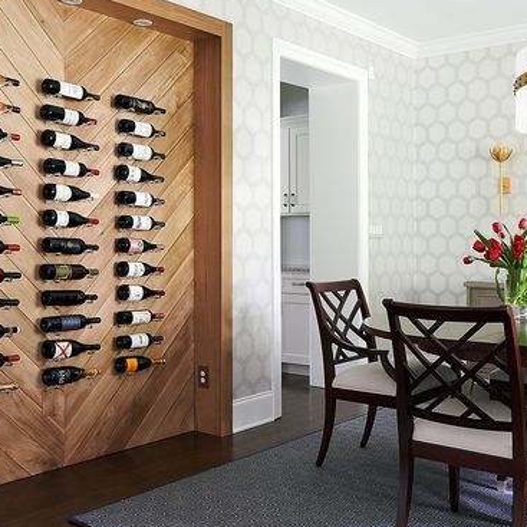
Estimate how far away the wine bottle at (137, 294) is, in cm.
400.0
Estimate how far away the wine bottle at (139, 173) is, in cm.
395.9
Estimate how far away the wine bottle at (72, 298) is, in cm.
367.8
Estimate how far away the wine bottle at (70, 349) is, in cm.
367.2
